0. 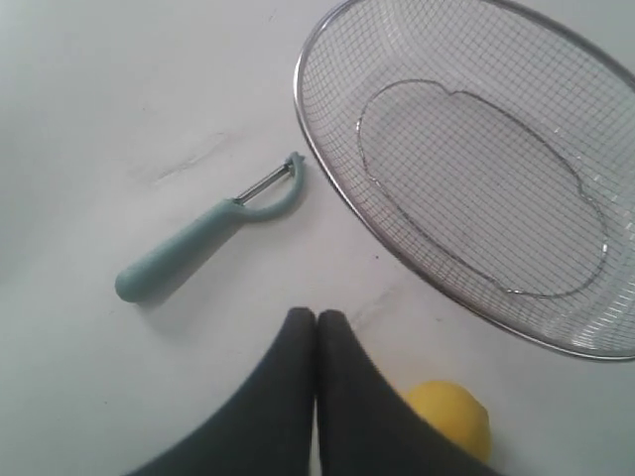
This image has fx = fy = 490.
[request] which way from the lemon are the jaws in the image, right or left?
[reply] Left
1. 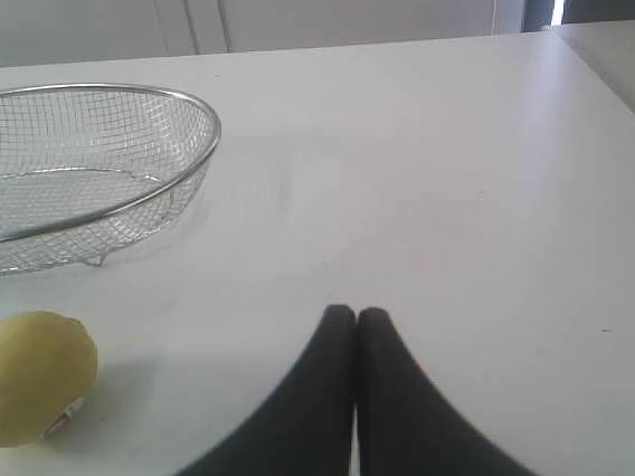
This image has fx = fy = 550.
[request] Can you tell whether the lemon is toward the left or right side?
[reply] Left
